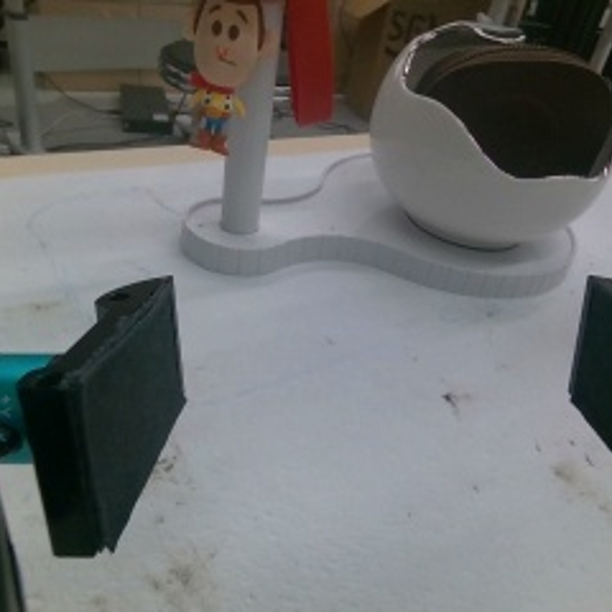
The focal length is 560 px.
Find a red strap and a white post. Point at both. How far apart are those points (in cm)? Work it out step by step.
Red strap: pixel (304, 90), depth ≈ 25.5 cm
White post: pixel (248, 136), depth ≈ 25.8 cm
Difference in the image plane ≈ 3.3 cm
Depth difference = 25.8 - 25.5 = 0.3 cm
Distance = sqrt(difference in the image plane^2 + depth difference^2) = sqrt(3.3^2 + 0.3^2) = 3.3 cm
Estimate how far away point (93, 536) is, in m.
0.071
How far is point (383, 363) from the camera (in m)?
0.244
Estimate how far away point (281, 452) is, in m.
0.195
